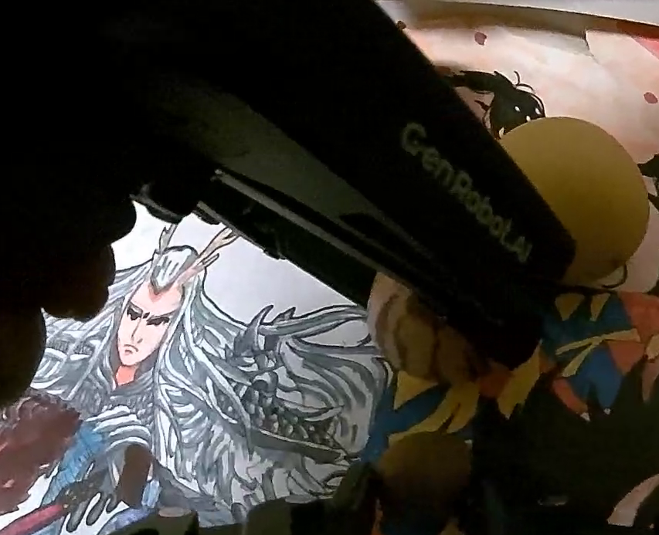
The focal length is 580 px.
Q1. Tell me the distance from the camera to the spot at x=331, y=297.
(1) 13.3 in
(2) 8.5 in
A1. 2

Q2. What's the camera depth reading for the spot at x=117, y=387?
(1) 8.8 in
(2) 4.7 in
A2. 1

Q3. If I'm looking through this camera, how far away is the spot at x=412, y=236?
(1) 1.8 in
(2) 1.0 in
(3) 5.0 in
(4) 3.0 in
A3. 4

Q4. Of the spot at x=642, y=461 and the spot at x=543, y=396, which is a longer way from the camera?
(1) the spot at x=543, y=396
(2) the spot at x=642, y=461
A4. 1

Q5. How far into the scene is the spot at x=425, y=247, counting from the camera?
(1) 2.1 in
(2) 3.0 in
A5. 2

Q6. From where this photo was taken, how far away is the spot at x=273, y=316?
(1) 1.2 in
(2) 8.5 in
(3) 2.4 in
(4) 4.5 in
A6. 2

